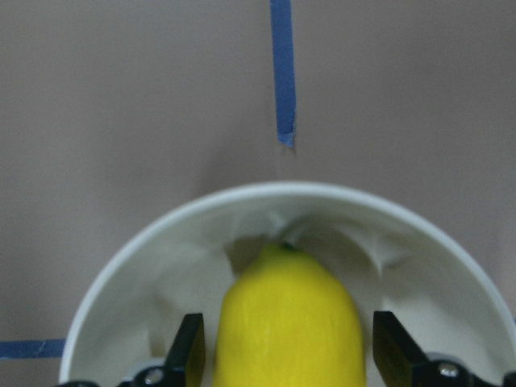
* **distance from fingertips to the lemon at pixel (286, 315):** 3.1 centimetres.
